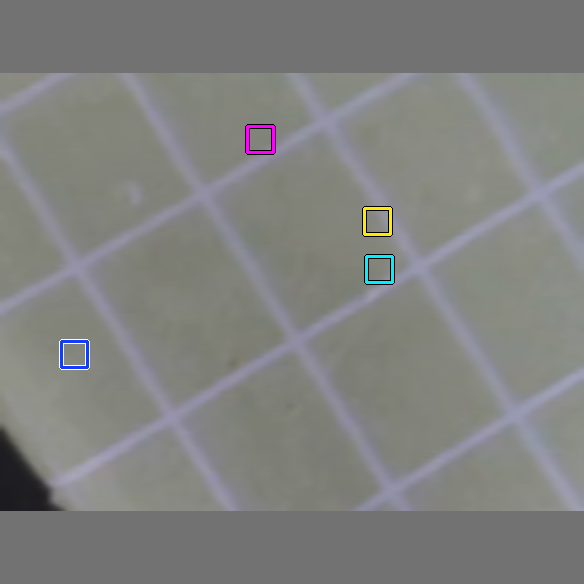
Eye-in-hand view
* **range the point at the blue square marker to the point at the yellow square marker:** 8.8 centimetres
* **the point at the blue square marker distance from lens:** 30.3 centimetres
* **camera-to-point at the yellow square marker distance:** 31.7 centimetres
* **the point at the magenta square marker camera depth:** 31.6 centimetres
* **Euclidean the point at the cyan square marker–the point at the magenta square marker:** 4.7 centimetres
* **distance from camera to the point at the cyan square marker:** 31.4 centimetres
